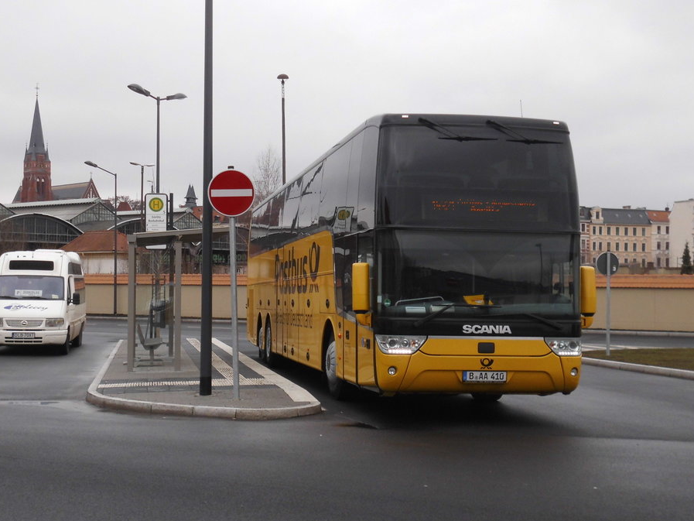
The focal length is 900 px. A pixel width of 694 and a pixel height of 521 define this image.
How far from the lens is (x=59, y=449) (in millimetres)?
8266

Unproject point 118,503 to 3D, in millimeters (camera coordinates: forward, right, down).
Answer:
(6229, -1600, 1704)

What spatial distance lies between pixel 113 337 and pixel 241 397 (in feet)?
62.4

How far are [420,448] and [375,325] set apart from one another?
177cm

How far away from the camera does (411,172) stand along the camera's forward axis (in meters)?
10.3

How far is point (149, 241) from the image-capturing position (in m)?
16.8

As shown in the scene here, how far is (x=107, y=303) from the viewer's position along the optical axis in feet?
156

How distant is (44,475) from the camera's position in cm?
708

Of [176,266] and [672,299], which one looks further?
[672,299]

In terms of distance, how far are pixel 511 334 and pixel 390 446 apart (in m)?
2.11

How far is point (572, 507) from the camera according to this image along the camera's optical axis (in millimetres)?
6431

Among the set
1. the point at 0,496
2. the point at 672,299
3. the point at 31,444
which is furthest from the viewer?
the point at 672,299

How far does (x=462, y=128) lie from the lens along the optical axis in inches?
414

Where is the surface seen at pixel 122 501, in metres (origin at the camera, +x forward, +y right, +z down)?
(6.30, -1.59, 1.71)

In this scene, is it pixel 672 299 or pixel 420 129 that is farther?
pixel 672 299

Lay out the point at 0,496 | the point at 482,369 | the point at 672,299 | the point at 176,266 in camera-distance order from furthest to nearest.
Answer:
the point at 672,299 → the point at 176,266 → the point at 482,369 → the point at 0,496

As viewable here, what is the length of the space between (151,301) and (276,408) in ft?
24.9

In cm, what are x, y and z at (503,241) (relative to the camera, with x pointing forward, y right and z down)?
(1029, 177, -21)

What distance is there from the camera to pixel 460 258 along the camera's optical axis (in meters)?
10.2

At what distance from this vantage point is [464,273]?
10192mm

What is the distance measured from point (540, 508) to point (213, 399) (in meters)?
6.18

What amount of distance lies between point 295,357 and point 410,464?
7588mm

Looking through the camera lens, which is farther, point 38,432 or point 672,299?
point 672,299
